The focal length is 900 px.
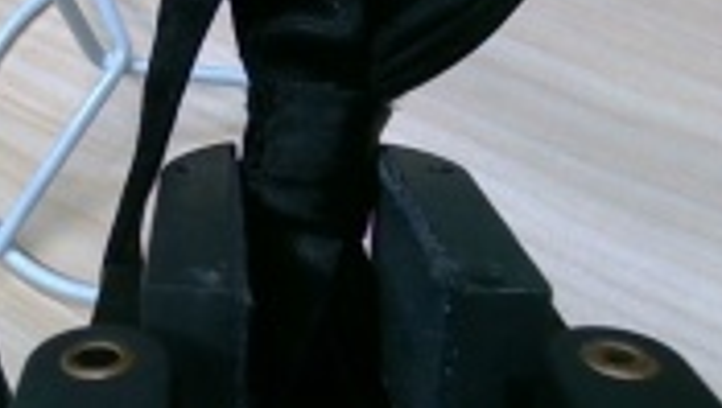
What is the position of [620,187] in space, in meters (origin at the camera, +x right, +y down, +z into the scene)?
(0.072, -0.005, 0.268)

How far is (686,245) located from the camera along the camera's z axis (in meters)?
0.260

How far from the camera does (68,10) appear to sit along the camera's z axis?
0.242m

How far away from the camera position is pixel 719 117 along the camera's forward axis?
27.5 cm

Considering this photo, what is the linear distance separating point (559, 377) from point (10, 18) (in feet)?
0.924

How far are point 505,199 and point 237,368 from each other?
0.200 meters

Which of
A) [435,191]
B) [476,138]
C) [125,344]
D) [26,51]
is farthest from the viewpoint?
[26,51]

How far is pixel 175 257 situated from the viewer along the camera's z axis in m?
0.080

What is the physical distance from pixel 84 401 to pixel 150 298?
0.012 meters

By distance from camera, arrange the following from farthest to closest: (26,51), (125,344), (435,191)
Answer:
(26,51) → (435,191) → (125,344)

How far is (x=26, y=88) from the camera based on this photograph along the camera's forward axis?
11.67 inches

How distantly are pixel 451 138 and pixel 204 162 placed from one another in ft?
0.590

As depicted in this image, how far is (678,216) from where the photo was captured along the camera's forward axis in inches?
10.38

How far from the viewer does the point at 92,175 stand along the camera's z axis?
10.99 inches

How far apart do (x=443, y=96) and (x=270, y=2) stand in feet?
0.636

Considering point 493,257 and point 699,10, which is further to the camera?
point 699,10

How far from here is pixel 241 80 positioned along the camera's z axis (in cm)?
28.6

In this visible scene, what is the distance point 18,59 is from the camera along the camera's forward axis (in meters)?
0.302

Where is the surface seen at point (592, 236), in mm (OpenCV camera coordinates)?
(63, 9, 263)

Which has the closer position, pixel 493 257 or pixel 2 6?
pixel 493 257

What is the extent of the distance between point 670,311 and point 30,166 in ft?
0.644

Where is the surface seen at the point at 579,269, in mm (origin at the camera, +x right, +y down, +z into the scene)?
(59, 18, 259)
